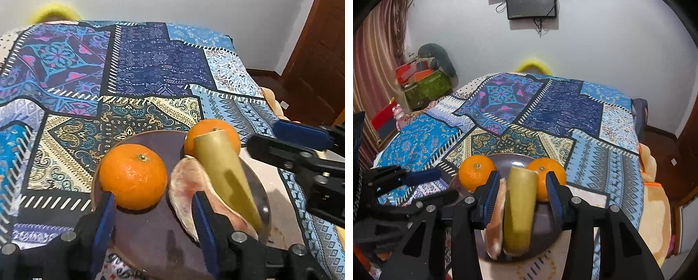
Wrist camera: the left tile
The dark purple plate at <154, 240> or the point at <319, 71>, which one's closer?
the dark purple plate at <154, 240>
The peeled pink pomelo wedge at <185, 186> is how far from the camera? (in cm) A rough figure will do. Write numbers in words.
nineteen centimetres
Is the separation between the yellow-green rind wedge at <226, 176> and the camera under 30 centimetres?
yes
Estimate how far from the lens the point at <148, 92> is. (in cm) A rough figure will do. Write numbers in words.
thirty-four centimetres
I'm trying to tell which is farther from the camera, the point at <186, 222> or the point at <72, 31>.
the point at <72, 31>
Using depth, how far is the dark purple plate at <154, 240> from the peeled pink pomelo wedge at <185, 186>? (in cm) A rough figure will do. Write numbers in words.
six centimetres
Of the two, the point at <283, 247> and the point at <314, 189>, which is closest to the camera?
the point at <314, 189>
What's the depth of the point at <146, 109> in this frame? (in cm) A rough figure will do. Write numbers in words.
thirty-two centimetres
